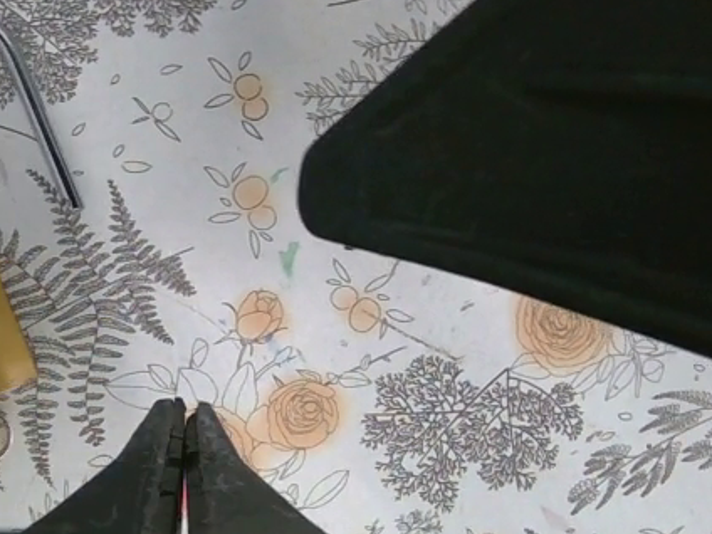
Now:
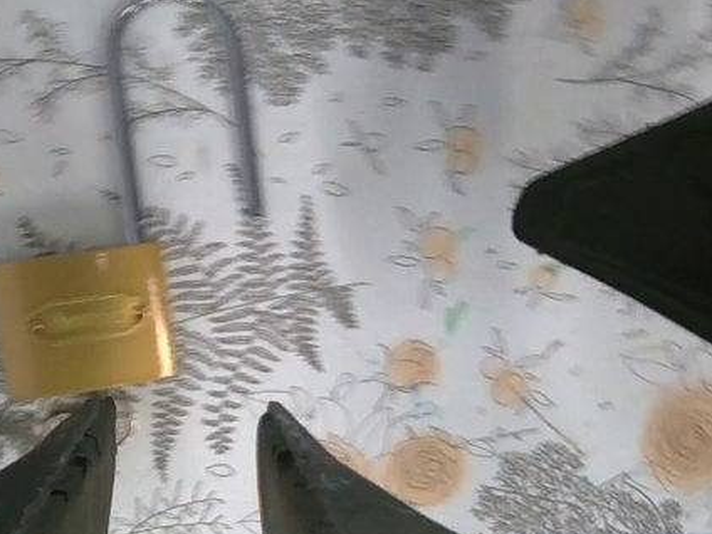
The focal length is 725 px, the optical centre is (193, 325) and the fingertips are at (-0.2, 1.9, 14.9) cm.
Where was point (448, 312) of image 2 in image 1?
[282, 255]
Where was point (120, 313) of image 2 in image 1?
out of view
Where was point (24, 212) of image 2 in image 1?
out of view
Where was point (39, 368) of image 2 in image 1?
out of view
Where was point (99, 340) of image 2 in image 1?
out of view
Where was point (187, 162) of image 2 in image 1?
out of view
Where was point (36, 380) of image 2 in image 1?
out of view
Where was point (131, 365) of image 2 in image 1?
out of view
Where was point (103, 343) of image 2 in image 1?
out of view
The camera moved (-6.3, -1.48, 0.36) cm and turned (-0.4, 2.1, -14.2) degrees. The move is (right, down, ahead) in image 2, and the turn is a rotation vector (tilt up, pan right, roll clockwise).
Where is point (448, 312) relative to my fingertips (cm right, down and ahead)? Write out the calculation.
In image 1: (282, 255)
Lens distortion: small
With the camera's turn undone = (282, 255) rotated by (0.4, -2.1, 14.2) degrees = (270, 271)
Parallax in x = 270 − 448 = -178 px
Pixels from centre = 270 − 193 = 77 px
Depth = (focal length × move right − pixels from centre × move ahead) ÷ parallax = (725 × (-6.3) − 77 × 0.36) ÷ (-178) = (-4567.5 − 27.72) ÷ (-178) = -4595.22 ÷ (-178) = 25.8 cm
Right of the camera = (x − centre x) × depth ÷ focal length = (448 − 193) × 25.8 ÷ 725 = 9.1 cm
Down from the camera = (y − centre y) × depth ÷ focal length = (312 − 325) × 25.8 ÷ 725 = -0.5 cm
Offset = (right, down, depth) − fingertips = (9.1, -0.5, 25.8) − (-0.2, 1.9, 14.9) = (9.3, -2.4, 10.9) cm
Between the fingers? no
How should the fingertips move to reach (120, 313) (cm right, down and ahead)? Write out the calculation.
In image 1: out of view, so can't triangulate
Estimated depth ≈ 23.3 cm
Right of the camera = (x − centre x) × depth ÷ focal length = (120 − 193) × 23.3 ÷ 725 = -2.3 cm
Down from the camera = (y − centre y) × depth ÷ focal length = (313 − 325) × 23.3 ÷ 725 = -0.4 cm
Offset = (right, down, depth) − fingertips = (-2.3, -0.4, 23.3) − (-0.2, 1.9, 14.9) = (-2.1, -2.3, 8.4) cm
Between the fingers? no
